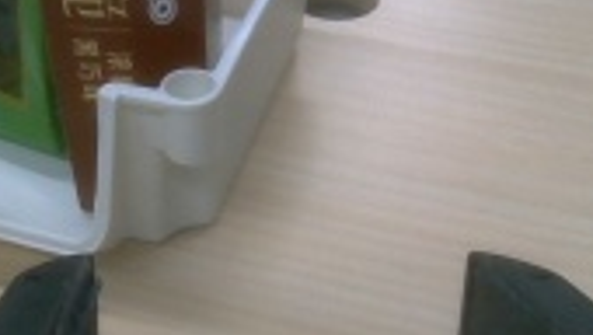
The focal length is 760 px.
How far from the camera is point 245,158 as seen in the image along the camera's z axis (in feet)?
1.091

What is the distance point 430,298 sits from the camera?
28.4 centimetres

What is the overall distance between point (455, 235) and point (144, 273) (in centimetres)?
12.4

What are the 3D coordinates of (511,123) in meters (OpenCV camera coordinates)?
(0.096, -0.018, 0.363)

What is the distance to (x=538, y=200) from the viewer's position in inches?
12.86

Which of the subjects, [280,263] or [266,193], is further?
[266,193]

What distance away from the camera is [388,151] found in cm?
34.3

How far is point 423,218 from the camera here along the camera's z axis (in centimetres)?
31.4

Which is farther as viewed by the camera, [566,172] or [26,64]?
[566,172]

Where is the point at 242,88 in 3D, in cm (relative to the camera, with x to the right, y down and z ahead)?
(-2.0, -2.7, 27.5)

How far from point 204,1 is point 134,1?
2.2 cm

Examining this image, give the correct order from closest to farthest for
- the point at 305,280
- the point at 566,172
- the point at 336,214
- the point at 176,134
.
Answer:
the point at 176,134 → the point at 305,280 → the point at 336,214 → the point at 566,172

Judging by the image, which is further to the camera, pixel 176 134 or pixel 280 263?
pixel 280 263

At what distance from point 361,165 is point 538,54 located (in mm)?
130

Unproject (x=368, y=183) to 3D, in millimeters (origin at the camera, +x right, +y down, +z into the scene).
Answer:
(29, 7, 327)

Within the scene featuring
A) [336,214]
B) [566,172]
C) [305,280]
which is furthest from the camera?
[566,172]

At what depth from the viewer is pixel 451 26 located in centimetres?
42.3

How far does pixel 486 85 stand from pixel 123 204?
20.1 cm

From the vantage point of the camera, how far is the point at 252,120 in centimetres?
32.1

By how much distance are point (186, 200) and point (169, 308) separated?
0.133 ft

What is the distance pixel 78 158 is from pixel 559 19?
27.8 cm

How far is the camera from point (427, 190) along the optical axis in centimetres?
32.7

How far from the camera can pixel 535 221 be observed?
31.7cm
